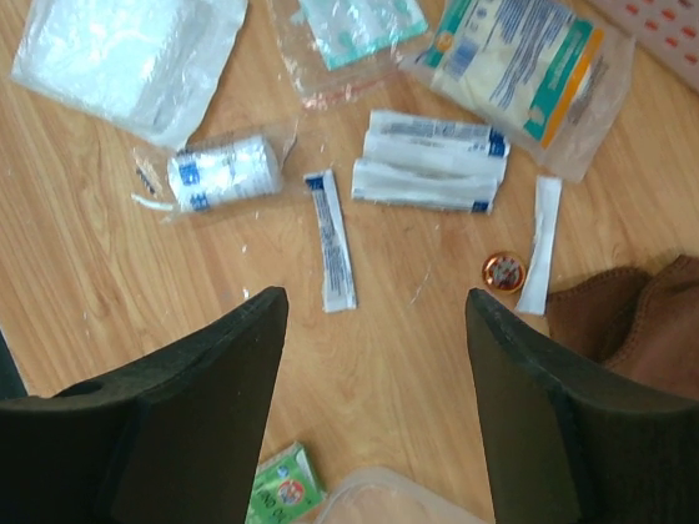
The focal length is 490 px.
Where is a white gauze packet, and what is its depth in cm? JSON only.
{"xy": [129, 40], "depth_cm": 26.5}
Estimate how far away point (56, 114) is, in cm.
27.7
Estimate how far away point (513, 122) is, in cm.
27.1
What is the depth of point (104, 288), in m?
0.280
